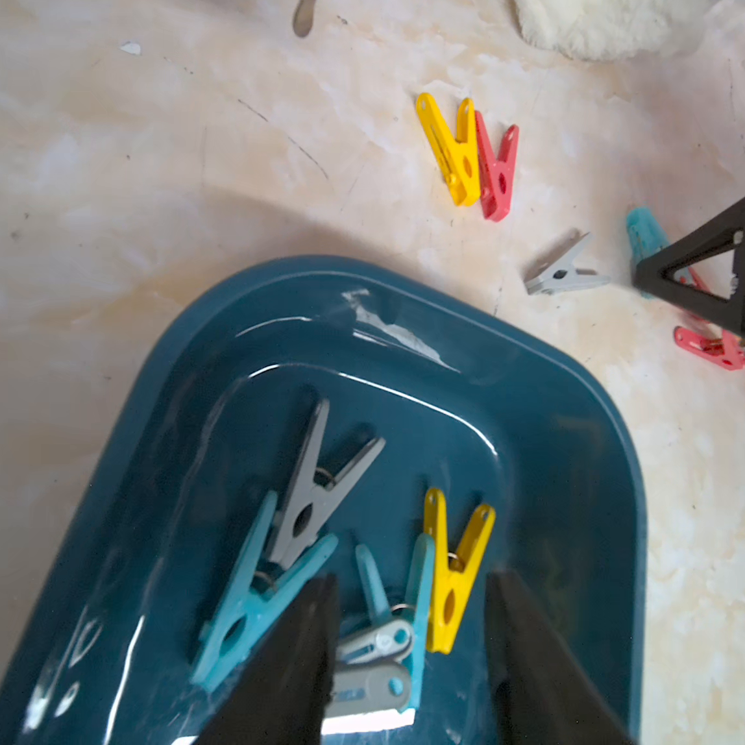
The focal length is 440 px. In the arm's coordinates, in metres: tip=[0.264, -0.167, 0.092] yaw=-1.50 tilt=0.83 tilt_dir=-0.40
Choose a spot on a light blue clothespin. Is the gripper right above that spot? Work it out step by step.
Light blue clothespin: at (248, 610)
Spot straight below the gripper: (321, 548)
Gap right in the image ≈ -0.024 m
Gap up in the image ≈ -0.015 m
Image right, in the arm's axes = (cos(yaw), sin(yaw)) = (cos(-1.50), sin(-1.50)) = (0.071, -0.997)
Image up, in the arm's axes = (-sin(yaw), cos(yaw)) = (0.997, 0.071)
Move = gap right * image right + gap up * image up = -0.024 * (0.071, -0.997) + (-0.015) * (0.997, 0.071) = (-0.017, 0.023) m
New position = tip + move = (0.264, -0.167) + (-0.017, 0.023) = (0.247, -0.144) m
Length of the move = sqrt((-0.017)^2 + 0.023^2) = 0.029 m
Lined up (within 0.02 m)? 0.029 >= 0.02, so no
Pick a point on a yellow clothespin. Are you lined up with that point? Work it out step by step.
Yellow clothespin: at (456, 570)
Spot straight below the gripper: (321, 548)
Gap right in the image ≈ 0.055 m
Gap up in the image ≈ -0.011 m
Image right, in the arm's axes = (cos(yaw), sin(yaw)) = (cos(-1.50), sin(-1.50)) = (0.071, -0.997)
Image up, in the arm's axes = (-sin(yaw), cos(yaw)) = (0.997, 0.071)
Move = gap right * image right + gap up * image up = 0.055 * (0.071, -0.997) + (-0.011) * (0.997, 0.071) = (-0.007, -0.056) m
New position = tip + move = (0.264, -0.167) + (-0.007, -0.056) = (0.257, -0.223) m
Length of the move = sqrt((-0.007)^2 + (-0.056)^2) = 0.056 m
Lined up (within 0.02 m)? 0.056 >= 0.02, so no
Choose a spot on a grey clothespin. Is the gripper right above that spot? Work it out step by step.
Grey clothespin: at (560, 278)
Spot straight below the gripper: (321, 548)
Gap right in the image ≈ 0.126 m
Gap up in the image ≈ 0.120 m
Image right, in the arm's axes = (cos(yaw), sin(yaw)) = (cos(-1.50), sin(-1.50)) = (0.071, -0.997)
Image up, in the arm's axes = (-sin(yaw), cos(yaw)) = (0.997, 0.071)
Move = gap right * image right + gap up * image up = 0.126 * (0.071, -0.997) + 0.120 * (0.997, 0.071) = (0.129, -0.117) m
New position = tip + move = (0.264, -0.167) + (0.129, -0.117) = (0.393, -0.284) m
Length of the move = sqrt(0.129^2 + (-0.117)^2) = 0.174 m
Lined up (within 0.02 m)? 0.174 >= 0.02, so no
